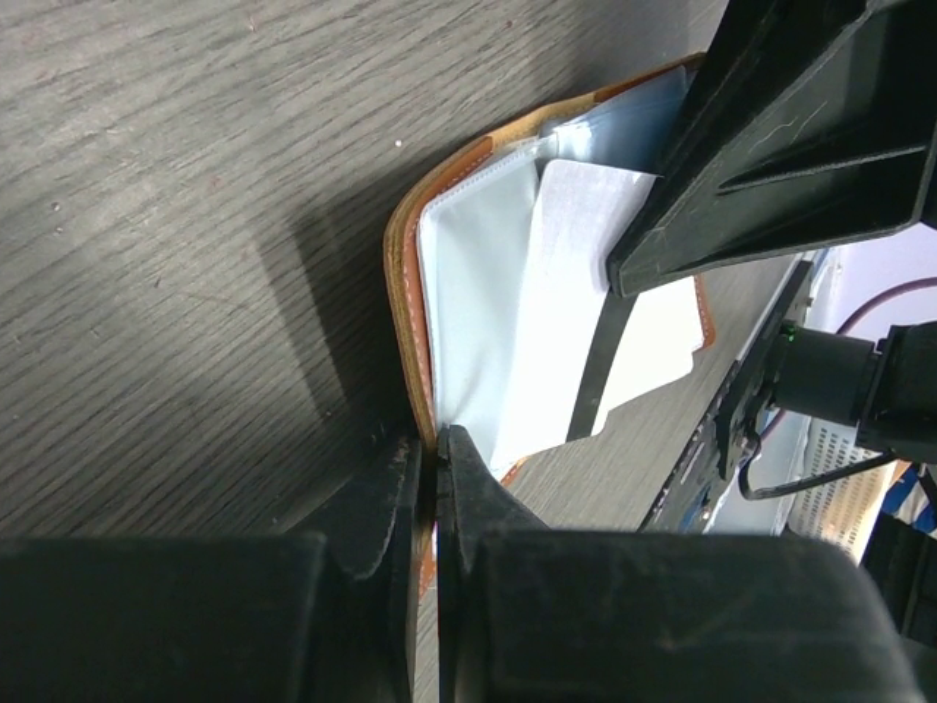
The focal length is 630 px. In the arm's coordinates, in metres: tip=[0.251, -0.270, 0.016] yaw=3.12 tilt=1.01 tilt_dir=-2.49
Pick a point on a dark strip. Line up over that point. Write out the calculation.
Dark strip: at (618, 306)
Going straight down, the gripper lands at: (407, 425)
Gap right in the picture ≈ 0.071 m
Gap up in the picture ≈ 0.020 m
Picture right, in the arm's axes = (cos(yaw), sin(yaw)) = (cos(3.12), sin(3.12)) = (-1.000, 0.022)
Picture up, in the arm's axes = (-sin(yaw), cos(yaw)) = (-0.022, -1.000)
Move = gap right × picture right + gap up × picture up = 0.071 × (-1.000, 0.022) + 0.020 × (-0.022, -1.000) = (-0.071, -0.018) m
New position = tip + move = (0.251, -0.270) + (-0.071, -0.018) = (0.180, -0.288) m
Length of the move = √((-0.071)² + (-0.018)²) = 0.073 m
Lined up already (within 0.02 m)? 0.073 ≥ 0.02, so no
